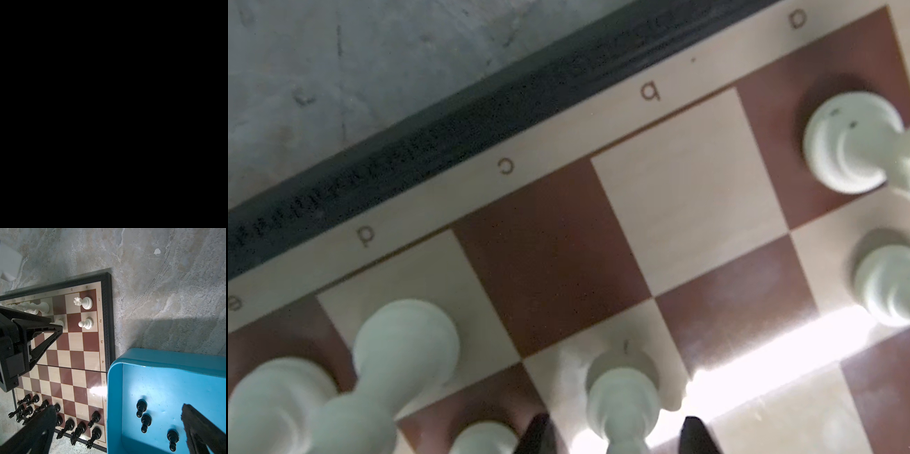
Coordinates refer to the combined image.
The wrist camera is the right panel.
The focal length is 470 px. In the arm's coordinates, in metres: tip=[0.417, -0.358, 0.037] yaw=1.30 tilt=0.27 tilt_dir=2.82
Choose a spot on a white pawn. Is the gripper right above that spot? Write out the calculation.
White pawn: at (625, 410)
Where the gripper would land: (611, 440)
Gap right in the picture ≈ 0.003 m
Gap up in the picture ≈ 0.005 m
Picture right, in the arm's axes = (cos(yaw), sin(yaw)) = (cos(1.30), sin(1.30)) = (0.267, 0.964)
Picture up, in the arm's axes = (-sin(yaw), cos(yaw)) = (-0.964, 0.267)
Move = gap right · picture right + gap up · picture up = 0.003 · (0.267, 0.964) + 0.005 · (-0.964, 0.267) = (-0.004, 0.004) m
Goal = tip + move = (0.417, -0.358) + (-0.004, 0.004) = (0.413, -0.354) m
Distance to move = √((-0.004)² + 0.004²) = 0.006 m
Lined up (within 0.02 m)? 0.006 < 0.02, so yes
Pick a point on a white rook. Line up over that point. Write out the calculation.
White rook: at (849, 144)
Where the gripper would land: (611, 440)
Gap right in the picture ≈ 0.043 m
Gap up in the picture ≈ 0.054 m
Picture right, in the arm's axes = (cos(yaw), sin(yaw)) = (cos(1.30), sin(1.30)) = (0.267, 0.964)
Picture up, in the arm's axes = (-sin(yaw), cos(yaw)) = (-0.964, 0.267)
Move = gap right · picture right + gap up · picture up = 0.043 · (0.267, 0.964) + 0.054 · (-0.964, 0.267) = (-0.041, 0.056) m
Goal = tip + move = (0.417, -0.358) + (-0.041, 0.056) = (0.376, -0.302) m
Distance to move = √((-0.041)² + 0.056²) = 0.069 m
Lined up before moving (within 0.02 m)? 0.069 ≥ 0.02, so no
